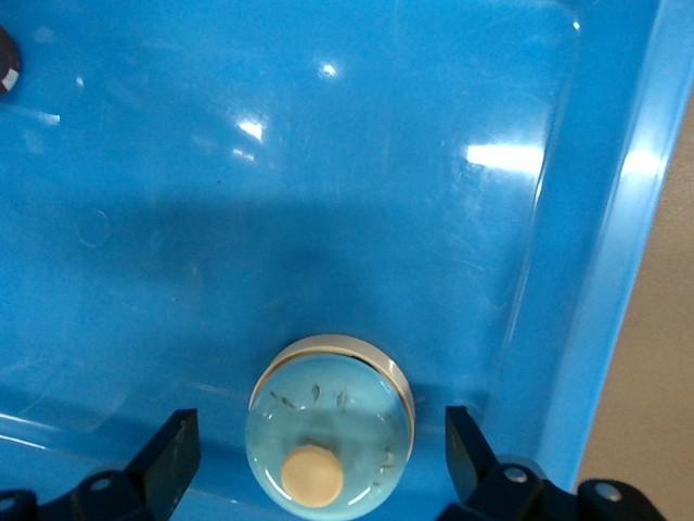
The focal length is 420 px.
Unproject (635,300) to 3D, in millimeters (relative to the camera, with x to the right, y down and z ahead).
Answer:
(105, 14, 153)

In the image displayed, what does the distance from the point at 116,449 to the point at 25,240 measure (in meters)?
0.102

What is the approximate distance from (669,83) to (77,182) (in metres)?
0.212

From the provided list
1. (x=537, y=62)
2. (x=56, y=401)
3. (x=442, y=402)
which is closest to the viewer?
(x=537, y=62)

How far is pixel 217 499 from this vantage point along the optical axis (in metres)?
0.183

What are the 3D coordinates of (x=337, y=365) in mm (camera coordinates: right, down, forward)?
(-4, 36, 145)

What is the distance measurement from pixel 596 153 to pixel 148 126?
162 millimetres

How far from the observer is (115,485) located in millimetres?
102

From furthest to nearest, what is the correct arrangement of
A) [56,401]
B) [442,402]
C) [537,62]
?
1. [56,401]
2. [442,402]
3. [537,62]

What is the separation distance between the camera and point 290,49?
0.154 meters

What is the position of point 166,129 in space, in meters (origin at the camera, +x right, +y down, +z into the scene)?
(-0.073, -0.053, 0.166)

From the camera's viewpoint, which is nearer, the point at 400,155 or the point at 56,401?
the point at 400,155

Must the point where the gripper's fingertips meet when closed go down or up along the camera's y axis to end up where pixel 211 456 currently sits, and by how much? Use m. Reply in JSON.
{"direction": "down", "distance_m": 0.026}

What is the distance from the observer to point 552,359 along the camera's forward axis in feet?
0.437

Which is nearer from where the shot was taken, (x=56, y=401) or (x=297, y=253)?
(x=297, y=253)

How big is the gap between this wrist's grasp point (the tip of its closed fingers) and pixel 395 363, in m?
0.035

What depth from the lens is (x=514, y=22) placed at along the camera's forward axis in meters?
0.141

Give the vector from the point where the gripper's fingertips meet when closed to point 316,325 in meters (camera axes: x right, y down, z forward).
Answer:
(-0.003, -0.035, 0.004)

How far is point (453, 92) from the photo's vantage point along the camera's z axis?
0.147 m

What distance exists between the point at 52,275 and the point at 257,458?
0.124 m

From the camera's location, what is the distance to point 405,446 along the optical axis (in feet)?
0.464

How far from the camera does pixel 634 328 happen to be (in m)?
0.154

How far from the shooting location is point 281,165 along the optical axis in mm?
160

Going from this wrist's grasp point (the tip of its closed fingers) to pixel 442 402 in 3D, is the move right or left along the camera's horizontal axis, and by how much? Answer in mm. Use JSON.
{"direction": "right", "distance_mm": 48}

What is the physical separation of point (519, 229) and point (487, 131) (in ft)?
0.120
